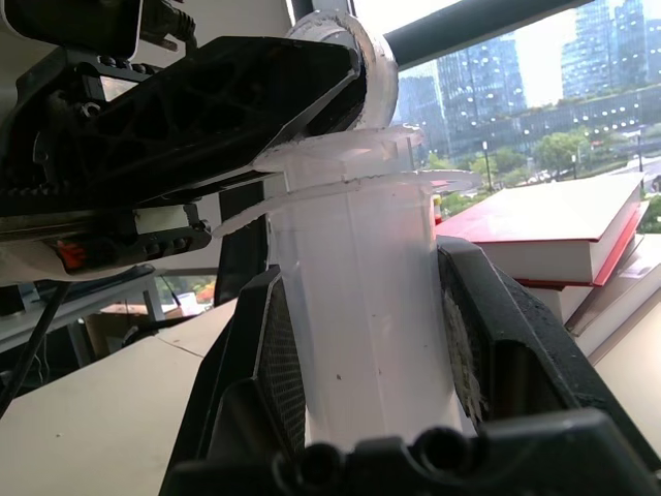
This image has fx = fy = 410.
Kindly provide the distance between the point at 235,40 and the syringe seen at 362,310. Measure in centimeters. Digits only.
6
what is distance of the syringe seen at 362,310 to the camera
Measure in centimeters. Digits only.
8
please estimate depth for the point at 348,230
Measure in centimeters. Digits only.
8
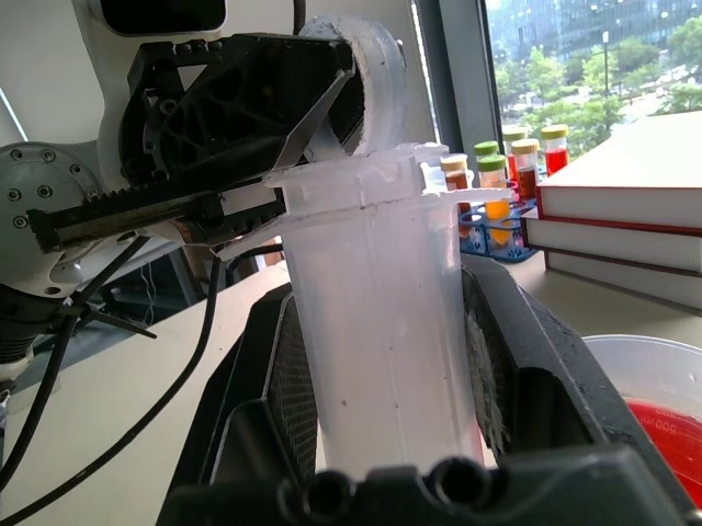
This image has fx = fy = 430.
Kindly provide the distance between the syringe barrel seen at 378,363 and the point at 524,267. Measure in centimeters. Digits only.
46
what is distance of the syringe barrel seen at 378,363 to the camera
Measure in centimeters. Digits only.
8
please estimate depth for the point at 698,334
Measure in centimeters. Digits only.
34
